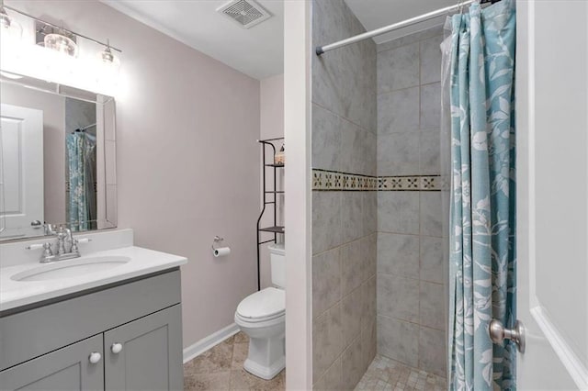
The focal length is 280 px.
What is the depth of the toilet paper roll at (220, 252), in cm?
226.8
